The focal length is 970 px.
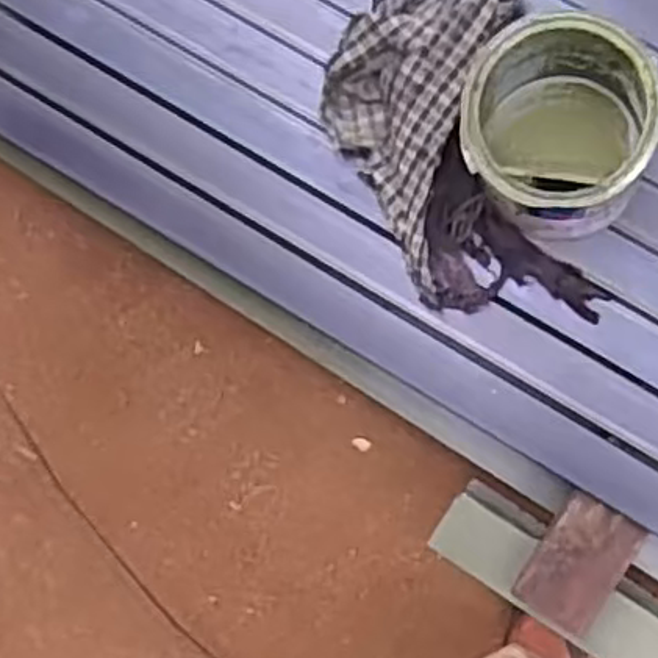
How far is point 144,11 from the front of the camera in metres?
1.142

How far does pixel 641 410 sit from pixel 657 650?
0.278 m

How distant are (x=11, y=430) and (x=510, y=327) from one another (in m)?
0.775

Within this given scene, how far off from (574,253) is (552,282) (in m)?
0.036

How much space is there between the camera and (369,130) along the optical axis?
3.359 feet

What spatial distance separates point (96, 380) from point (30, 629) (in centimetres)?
36.5

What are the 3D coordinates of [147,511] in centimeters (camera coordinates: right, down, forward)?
(-24.9, 25.6, 137.0)

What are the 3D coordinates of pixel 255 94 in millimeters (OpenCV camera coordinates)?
(-78, -256, 1093)

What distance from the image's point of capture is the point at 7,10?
1199mm

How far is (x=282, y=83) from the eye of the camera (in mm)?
1073

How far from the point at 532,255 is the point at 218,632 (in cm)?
70.8

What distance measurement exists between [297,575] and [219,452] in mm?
201

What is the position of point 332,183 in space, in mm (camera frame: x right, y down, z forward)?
(6, -153, 1047)

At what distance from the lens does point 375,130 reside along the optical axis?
1021 millimetres

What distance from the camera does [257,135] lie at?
3.627ft

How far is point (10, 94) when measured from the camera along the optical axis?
48.43 inches

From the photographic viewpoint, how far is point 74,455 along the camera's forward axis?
55.14 inches

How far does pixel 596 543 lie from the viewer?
997mm
